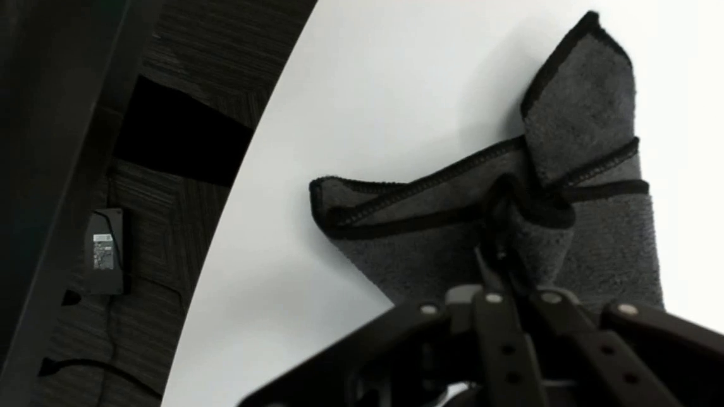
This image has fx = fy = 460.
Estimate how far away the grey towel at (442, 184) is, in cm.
19.6
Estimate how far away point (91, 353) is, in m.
1.147
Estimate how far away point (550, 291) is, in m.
0.131
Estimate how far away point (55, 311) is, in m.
0.180
